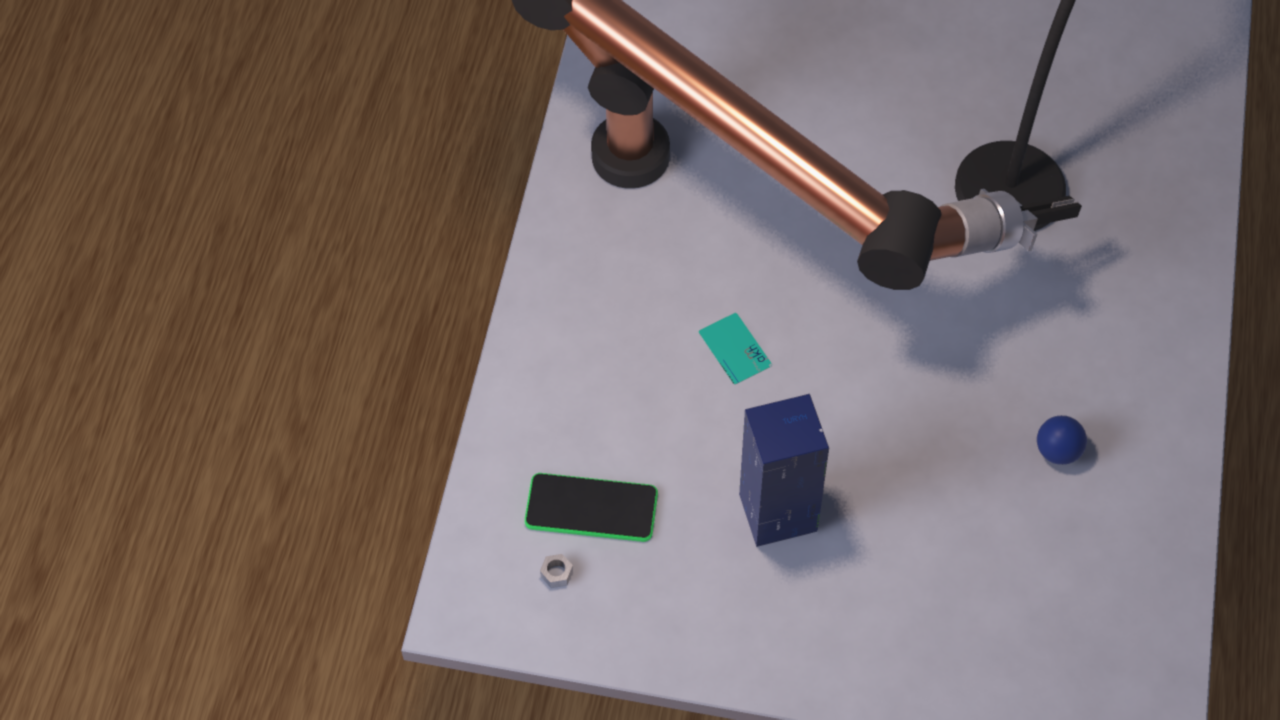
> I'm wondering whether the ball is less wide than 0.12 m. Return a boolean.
True
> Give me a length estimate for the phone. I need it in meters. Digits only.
0.15
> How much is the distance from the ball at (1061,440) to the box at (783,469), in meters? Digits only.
0.36
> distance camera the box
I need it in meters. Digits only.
2.23
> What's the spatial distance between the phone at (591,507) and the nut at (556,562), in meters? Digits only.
0.08
